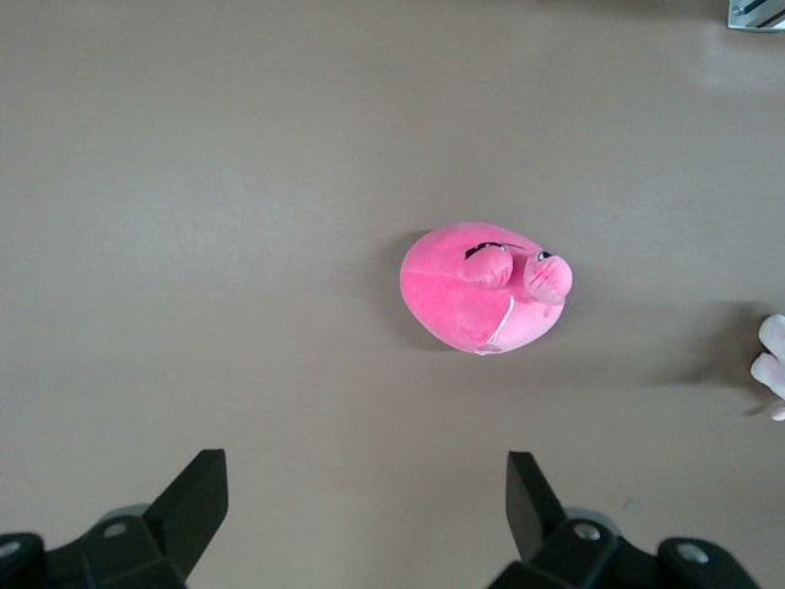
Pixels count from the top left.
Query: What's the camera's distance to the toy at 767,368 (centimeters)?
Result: 62.9
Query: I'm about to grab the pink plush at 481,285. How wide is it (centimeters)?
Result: 18.3
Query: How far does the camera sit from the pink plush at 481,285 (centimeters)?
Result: 45.4
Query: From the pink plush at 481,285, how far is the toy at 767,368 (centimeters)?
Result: 46.2
